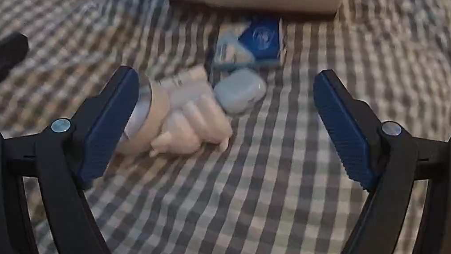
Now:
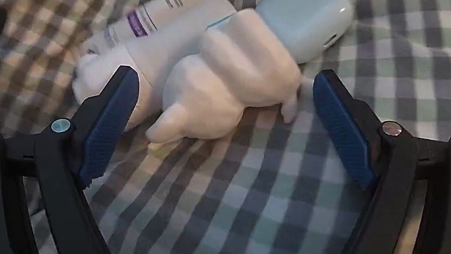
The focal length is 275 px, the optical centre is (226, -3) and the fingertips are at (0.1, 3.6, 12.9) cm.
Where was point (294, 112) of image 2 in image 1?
[227, 146]
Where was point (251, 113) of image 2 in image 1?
[204, 145]
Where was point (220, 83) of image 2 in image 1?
[188, 125]
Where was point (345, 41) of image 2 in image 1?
[265, 101]
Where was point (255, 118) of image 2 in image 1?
[211, 146]
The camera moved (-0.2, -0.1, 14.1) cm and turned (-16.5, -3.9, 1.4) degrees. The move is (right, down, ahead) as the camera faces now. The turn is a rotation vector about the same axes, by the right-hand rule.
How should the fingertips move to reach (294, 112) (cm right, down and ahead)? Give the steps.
Match in image 1: (227, 146)
Lens distortion: too large to triangulate
Depth: about 11.0 cm
Right of the camera: about 2.9 cm
Down from the camera: about 5.0 cm
Offset = (right, down, depth) - fingertips = (2.9, 5.0, 11.0) - (0.1, 3.6, 12.9) = (2.8, 1.4, -1.9) cm
Is that point where the fingertips would close? maybe
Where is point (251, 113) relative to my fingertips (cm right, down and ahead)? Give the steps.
Match in image 1: (204, 145)
Lens distortion: too large to triangulate
Depth: about 12.2 cm
Right of the camera: about 1.2 cm
Down from the camera: about 5.5 cm
Offset = (right, down, depth) - fingertips = (1.2, 5.5, 12.2) - (0.1, 3.6, 12.9) = (1.1, 1.9, -0.7) cm
Is that point where the fingertips would close? maybe
